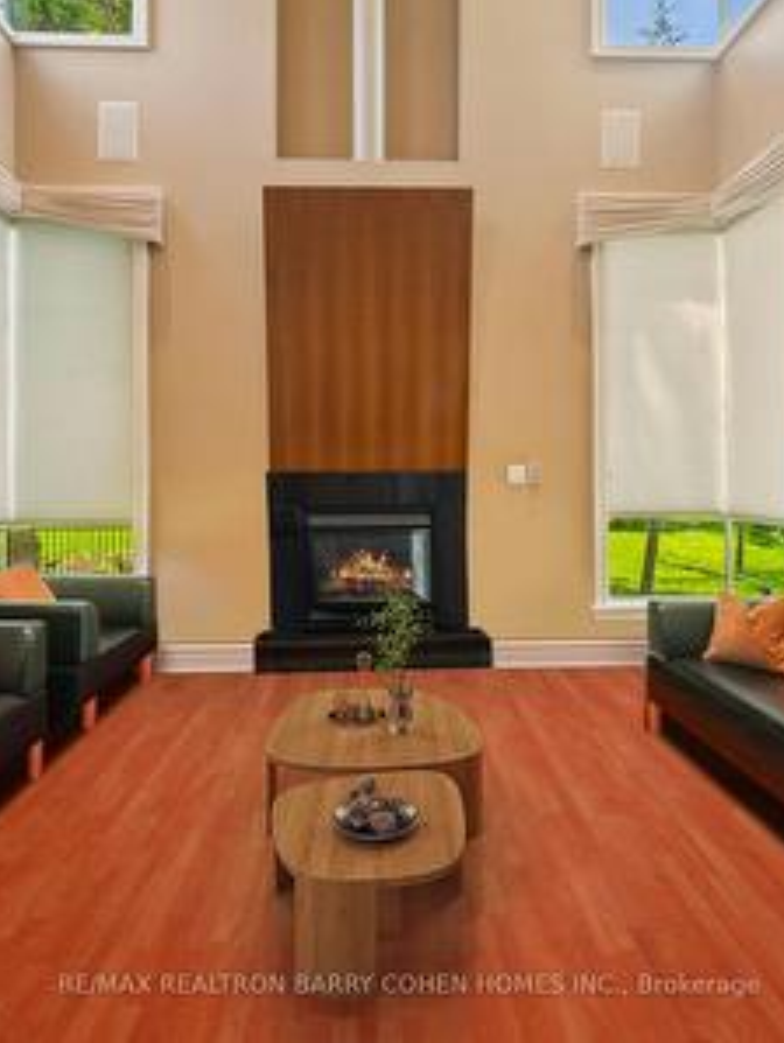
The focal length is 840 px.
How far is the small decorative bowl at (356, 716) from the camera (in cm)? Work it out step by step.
Endpoints: (327, 714), (384, 714)
True size ~ 22.2 cm
Size in the image = 384 - 327 = 57 px
Depth = focal length * true size / size in the image = 840 * 22.2 / 57 = 327.2 cm
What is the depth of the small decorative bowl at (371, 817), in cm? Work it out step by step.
Endpoints: (333, 824), (420, 817)
True size ~ 23.6 cm
Size in the image = sqrt((420 - 333)**2 + (824 - 817)**2) = 87 px
Depth = focal length * true size / size in the image = 840 * 23.6 / 87 = 227.9 cm
